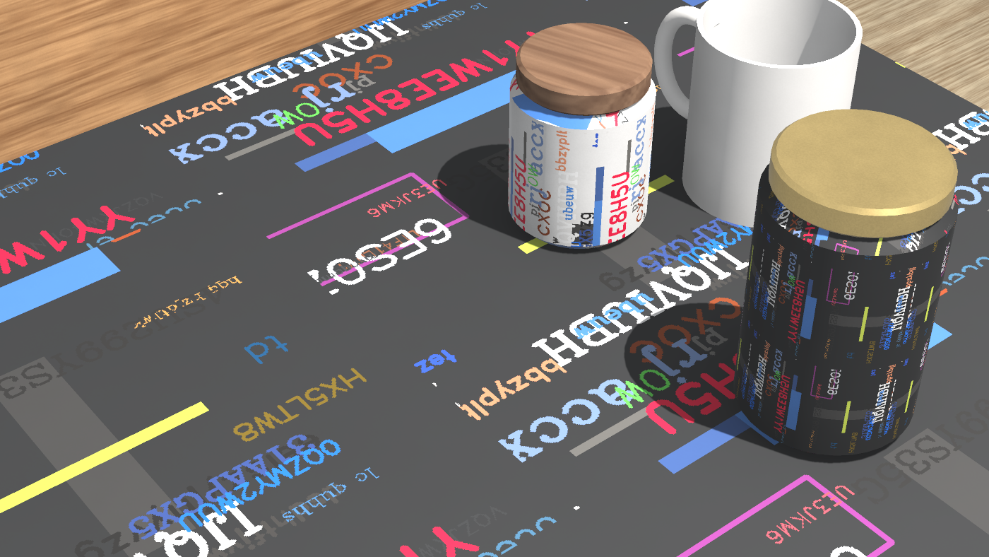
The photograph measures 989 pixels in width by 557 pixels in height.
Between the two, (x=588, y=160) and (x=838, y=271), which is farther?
(x=588, y=160)

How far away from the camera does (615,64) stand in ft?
2.81

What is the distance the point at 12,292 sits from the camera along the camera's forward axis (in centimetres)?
86.8

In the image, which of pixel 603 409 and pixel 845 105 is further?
pixel 845 105

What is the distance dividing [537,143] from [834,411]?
8.29 inches

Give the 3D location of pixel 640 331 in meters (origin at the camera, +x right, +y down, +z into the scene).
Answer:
(0.073, 0.026, 0.848)

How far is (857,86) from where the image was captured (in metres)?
1.03

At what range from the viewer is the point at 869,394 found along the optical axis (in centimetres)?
74.9

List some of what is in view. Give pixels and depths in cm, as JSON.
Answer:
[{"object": "jar", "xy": [581, 135], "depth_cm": 84.7}]

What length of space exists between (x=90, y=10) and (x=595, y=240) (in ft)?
1.60

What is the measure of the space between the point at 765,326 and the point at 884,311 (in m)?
0.06

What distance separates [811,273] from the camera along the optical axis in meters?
0.71

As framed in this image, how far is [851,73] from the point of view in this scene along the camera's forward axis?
877mm

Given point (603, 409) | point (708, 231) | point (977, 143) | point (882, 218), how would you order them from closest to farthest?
1. point (882, 218)
2. point (603, 409)
3. point (708, 231)
4. point (977, 143)

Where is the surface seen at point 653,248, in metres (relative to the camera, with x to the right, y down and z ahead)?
(0.085, -0.016, 0.901)

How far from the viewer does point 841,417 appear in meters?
0.76

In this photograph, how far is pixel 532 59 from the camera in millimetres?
859

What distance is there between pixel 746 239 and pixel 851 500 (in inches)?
7.59
